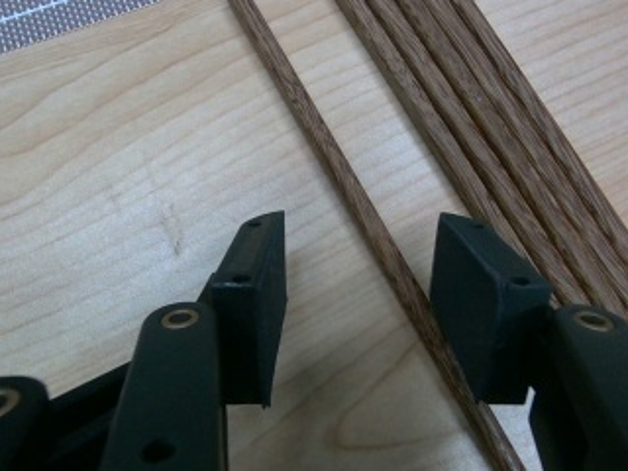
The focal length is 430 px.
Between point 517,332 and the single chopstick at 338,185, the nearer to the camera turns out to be point 517,332.
